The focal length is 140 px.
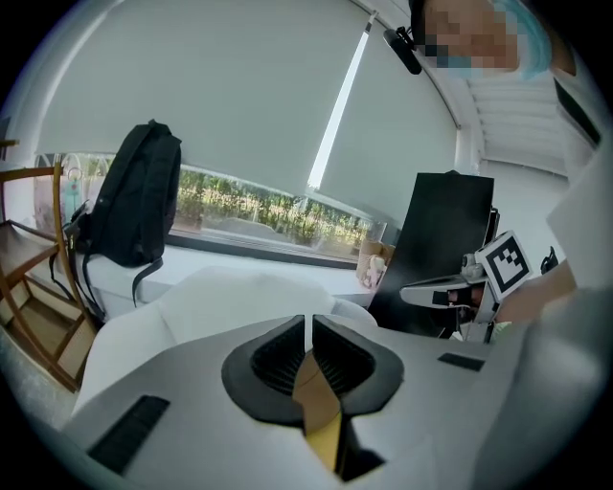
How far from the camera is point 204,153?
17.18 inches

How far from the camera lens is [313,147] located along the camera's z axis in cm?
60.3

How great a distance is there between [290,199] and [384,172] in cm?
60.4

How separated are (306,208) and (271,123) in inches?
20.07

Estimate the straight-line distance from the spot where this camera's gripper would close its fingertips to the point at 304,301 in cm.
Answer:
30.7

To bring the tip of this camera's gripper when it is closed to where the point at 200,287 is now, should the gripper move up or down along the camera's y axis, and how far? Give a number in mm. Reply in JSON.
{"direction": "down", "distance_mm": 47}

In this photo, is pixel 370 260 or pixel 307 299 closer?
pixel 307 299

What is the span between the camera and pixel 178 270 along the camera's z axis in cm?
40.7

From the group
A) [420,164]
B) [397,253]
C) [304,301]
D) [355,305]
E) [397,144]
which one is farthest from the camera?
[420,164]

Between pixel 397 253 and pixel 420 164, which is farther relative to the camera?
pixel 420 164

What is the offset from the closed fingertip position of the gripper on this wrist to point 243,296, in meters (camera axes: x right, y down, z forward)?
(-0.161, 0.077, 0.208)

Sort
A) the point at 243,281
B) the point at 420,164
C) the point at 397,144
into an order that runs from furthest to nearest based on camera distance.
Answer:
the point at 420,164
the point at 397,144
the point at 243,281

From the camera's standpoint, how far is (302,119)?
0.534 m

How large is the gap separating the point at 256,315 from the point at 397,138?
3.949ft

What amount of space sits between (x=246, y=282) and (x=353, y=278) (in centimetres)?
67.2

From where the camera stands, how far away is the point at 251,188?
2.340 ft

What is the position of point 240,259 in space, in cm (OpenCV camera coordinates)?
(-31.7, 8.5, 64.7)

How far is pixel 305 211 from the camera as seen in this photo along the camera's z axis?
89.6 cm

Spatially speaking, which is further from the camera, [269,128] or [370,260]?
[370,260]

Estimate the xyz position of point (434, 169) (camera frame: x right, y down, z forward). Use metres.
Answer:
(1.211, -0.692, 1.031)

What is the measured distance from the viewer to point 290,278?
0.403 metres

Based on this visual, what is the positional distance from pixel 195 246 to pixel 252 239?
297 millimetres

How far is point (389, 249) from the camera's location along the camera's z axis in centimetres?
82.2

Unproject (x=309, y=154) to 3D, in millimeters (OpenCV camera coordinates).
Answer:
(10, -405, 609)

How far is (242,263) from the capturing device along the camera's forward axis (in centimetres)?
62.2

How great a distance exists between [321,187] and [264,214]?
0.352 meters

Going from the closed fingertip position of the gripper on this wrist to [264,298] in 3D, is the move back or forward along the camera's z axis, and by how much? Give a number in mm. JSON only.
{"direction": "forward", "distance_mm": 238}
